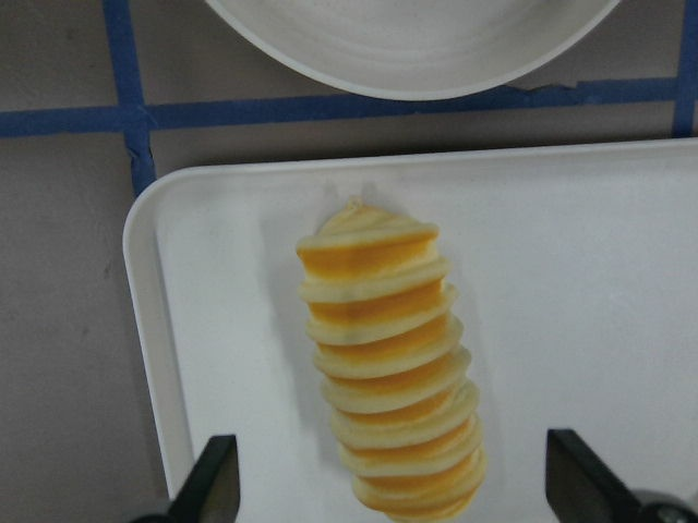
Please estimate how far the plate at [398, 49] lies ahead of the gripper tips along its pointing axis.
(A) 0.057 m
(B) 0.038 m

A

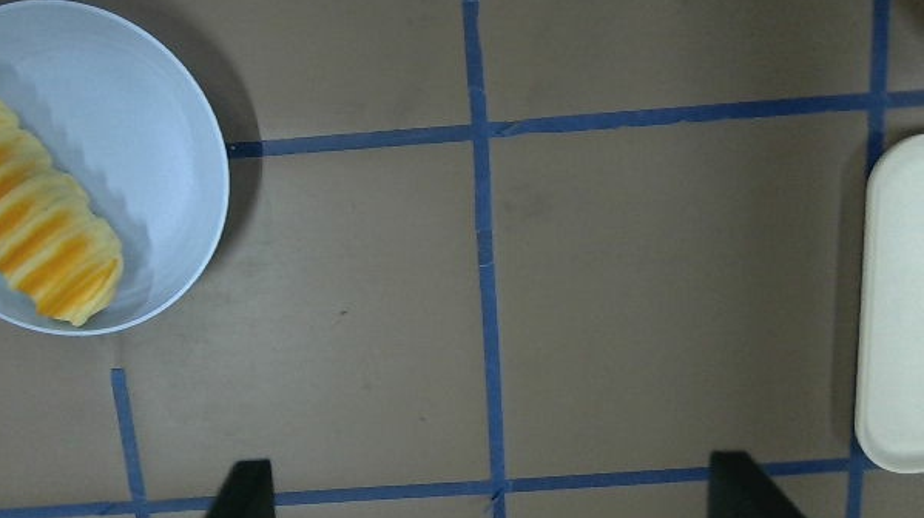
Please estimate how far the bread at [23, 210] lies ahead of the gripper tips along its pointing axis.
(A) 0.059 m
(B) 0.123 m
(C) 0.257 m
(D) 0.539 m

C

